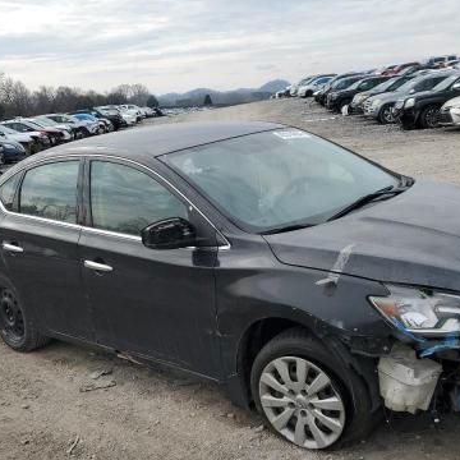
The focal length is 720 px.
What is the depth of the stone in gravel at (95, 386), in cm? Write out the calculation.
Opposite edges: (80, 388), (116, 383)
Physical size ≈ 26.7 cm
Size in the image = sqrt((116 - 80)^2 + (388 - 383)^2) = 36 px
Distance from the camera = focal length * physical size / size in the image = 720 * 26.7 / 36 = 534.0 cm
